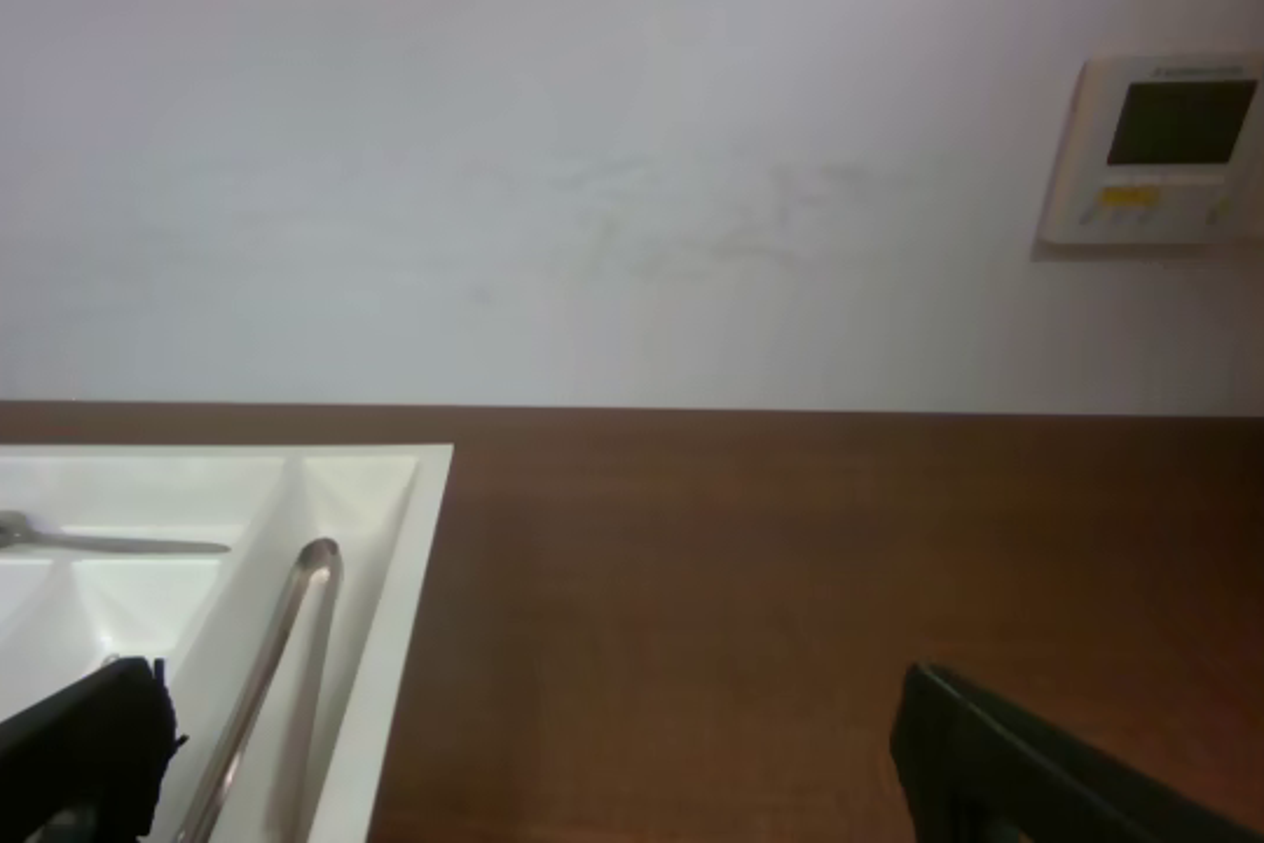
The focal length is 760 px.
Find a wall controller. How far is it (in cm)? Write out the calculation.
Location: (1164, 144)
Endpoints: (1159, 57), (1159, 242)
Span in the image = 242 - 57 = 185 px
Actual span: about 12.5 cm
Depth = focal length * actual span / span in the image = 760 * 12.5 / 185 = 51.4 cm
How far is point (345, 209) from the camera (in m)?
0.593
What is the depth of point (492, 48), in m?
0.537
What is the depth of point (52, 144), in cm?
58.7
